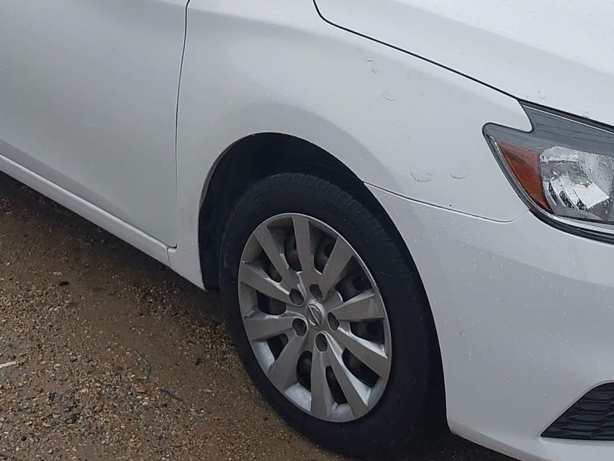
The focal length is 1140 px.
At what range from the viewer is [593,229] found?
2240mm

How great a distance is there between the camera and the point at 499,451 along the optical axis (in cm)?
249

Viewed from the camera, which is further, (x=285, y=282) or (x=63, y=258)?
(x=63, y=258)

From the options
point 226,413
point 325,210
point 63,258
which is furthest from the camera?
point 63,258

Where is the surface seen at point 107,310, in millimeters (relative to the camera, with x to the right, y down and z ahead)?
(-606, 239, 3545)

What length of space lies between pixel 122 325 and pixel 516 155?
1595mm

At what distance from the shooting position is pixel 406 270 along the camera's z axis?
2.45m

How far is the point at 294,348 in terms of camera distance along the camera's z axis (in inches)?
111

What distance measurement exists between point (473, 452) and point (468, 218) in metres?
0.84

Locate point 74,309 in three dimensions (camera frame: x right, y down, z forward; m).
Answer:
(-0.71, 0.24, 3.55)

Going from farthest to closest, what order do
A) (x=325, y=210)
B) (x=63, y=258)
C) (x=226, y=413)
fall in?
(x=63, y=258), (x=226, y=413), (x=325, y=210)

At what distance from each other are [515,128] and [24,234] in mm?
2242

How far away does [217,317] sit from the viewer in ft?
11.6

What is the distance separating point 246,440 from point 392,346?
1.94 feet

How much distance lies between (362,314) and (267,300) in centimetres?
38

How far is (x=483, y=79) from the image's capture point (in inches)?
92.2

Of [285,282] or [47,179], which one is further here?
[47,179]

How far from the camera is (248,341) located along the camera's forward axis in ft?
9.69

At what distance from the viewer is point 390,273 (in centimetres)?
246

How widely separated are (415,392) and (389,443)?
0.19 meters

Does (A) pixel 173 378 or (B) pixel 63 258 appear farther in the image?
(B) pixel 63 258

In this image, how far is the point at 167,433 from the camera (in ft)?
9.75

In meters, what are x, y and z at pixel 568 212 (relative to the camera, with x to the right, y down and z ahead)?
(0.52, -0.04, 2.25)
